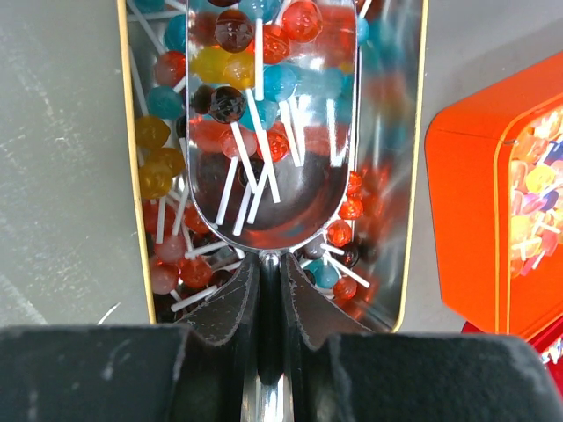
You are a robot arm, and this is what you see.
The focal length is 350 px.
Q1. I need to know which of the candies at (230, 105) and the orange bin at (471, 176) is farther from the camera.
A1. orange bin

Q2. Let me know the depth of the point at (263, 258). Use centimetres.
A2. 13.3

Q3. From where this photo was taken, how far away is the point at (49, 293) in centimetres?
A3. 16.8

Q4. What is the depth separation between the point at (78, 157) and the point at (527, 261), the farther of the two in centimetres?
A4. 15.8

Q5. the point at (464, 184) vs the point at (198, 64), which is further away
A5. point at (464, 184)

